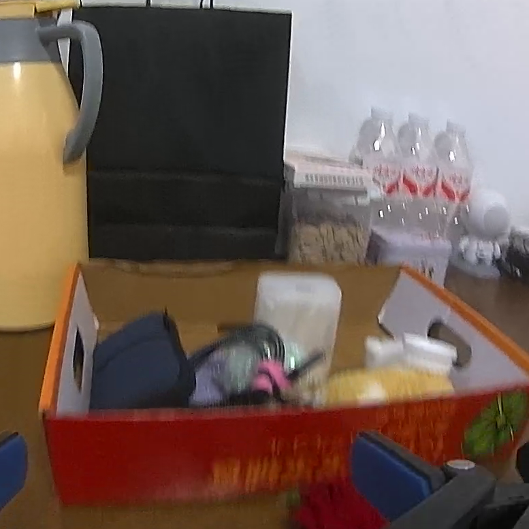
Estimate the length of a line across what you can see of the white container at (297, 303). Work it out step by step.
Actual span ~ 6.7 cm
Opposite edges: (254, 310), (339, 320)
Apparent span = sqrt((339 - 254)**2 + (320 - 310)**2) = 86 px
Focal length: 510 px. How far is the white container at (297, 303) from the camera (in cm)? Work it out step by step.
Distance from the camera = focal length * actual span / apparent span = 510 * 6.7 / 86 = 39.7 cm
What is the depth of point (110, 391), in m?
0.315
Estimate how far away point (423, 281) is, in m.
0.450
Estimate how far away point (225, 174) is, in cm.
57.3
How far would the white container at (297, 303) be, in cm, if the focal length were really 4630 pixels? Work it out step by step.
Distance from the camera = focal length * actual span / apparent span = 4630 * 6.7 / 86 = 360.7 cm
